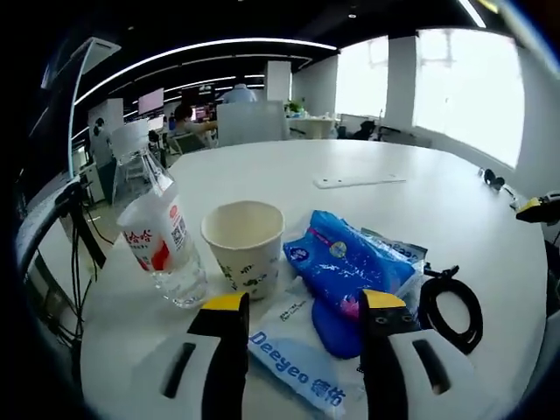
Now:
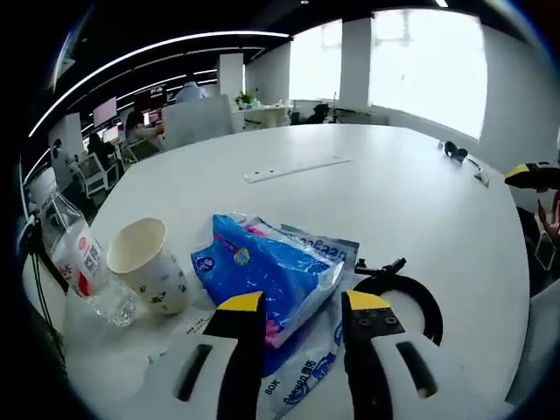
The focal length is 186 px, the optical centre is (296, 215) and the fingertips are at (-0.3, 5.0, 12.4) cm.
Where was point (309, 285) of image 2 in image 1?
[405, 278]
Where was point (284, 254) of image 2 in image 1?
[378, 251]
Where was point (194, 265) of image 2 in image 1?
[287, 254]
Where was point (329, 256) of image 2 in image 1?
[405, 257]
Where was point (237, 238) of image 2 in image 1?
[335, 233]
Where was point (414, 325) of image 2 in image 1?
[461, 323]
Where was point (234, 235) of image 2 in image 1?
[332, 230]
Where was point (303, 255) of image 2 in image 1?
[389, 254]
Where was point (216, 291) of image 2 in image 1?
[314, 279]
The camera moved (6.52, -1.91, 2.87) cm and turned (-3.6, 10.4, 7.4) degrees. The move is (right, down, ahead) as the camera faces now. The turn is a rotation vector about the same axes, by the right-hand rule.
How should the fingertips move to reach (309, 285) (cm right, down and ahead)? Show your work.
Match in image 1: (405, 278)
Lens distortion: too large to triangulate
Depth ~ 12.5 cm
Right of the camera ~ 0.9 cm
Down from the camera ~ 5.0 cm
From the fingertips = (right, down, depth) - fingertips = (0.9, 5.0, 12.5) - (-0.3, 5.0, 12.4) = (1.2, 0.0, 0.1) cm
If I closed now, would that point be between the fingertips? yes
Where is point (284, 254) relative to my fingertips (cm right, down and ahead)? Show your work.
Match in image 1: (378, 251)
Lens distortion: too large to triangulate
Depth ~ 16.2 cm
Right of the camera = (x - centre x) * depth / focal length = (284 - 296) * 16.2 / 186 = -1.0 cm
Down from the camera = (y - centre y) * depth / focal length = (254 - 215) * 16.2 / 186 = 3.4 cm
From the fingertips = (right, down, depth) - fingertips = (-1.0, 3.4, 16.2) - (-0.3, 5.0, 12.4) = (-0.7, -1.6, 3.8) cm
If I closed now, would that point be between the fingertips? no
